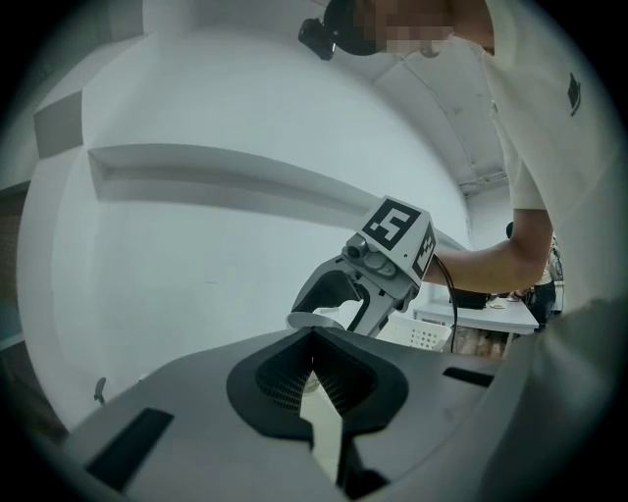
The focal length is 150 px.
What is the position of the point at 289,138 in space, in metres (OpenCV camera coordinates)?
(-0.097, -0.439, 0.495)

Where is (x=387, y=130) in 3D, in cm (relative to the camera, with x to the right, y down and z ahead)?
(55.9, -92.8, 89.3)

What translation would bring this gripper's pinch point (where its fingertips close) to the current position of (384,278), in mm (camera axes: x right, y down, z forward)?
(70, -22, 46)

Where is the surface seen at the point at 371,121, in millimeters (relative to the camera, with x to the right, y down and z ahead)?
(397, -911, 805)

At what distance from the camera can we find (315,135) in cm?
55.5

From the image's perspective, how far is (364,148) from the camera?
2.317 feet

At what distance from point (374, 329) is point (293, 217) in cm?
57.9

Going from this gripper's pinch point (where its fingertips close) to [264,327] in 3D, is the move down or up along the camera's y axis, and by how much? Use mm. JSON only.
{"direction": "down", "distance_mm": 263}

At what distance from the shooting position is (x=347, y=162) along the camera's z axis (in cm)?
62.5

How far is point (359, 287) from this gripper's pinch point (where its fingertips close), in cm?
7.9

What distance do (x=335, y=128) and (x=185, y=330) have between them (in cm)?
109.8

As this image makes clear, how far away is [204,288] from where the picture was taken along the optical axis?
1.499ft

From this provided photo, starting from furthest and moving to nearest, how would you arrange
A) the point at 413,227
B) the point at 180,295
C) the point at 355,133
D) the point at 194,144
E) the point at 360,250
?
1. the point at 355,133
2. the point at 180,295
3. the point at 194,144
4. the point at 360,250
5. the point at 413,227

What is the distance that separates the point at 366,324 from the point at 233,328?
556 mm

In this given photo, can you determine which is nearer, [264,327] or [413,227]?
[413,227]

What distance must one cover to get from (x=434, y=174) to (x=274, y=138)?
5.817ft

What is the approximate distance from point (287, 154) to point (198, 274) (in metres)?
0.54

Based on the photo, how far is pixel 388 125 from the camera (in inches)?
36.39

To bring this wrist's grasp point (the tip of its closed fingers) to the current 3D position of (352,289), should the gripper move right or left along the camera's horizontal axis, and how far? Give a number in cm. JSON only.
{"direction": "right", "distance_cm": 4.7}

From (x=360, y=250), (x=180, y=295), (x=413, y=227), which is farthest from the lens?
(x=180, y=295)

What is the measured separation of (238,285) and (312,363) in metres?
0.51

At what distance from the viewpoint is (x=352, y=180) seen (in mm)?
622

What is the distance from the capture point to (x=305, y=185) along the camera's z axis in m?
0.61

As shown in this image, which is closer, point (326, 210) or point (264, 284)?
point (264, 284)

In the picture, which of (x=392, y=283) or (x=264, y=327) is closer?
(x=392, y=283)

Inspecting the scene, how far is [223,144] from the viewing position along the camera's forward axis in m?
0.38

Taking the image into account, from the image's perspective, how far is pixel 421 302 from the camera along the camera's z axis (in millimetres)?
1172
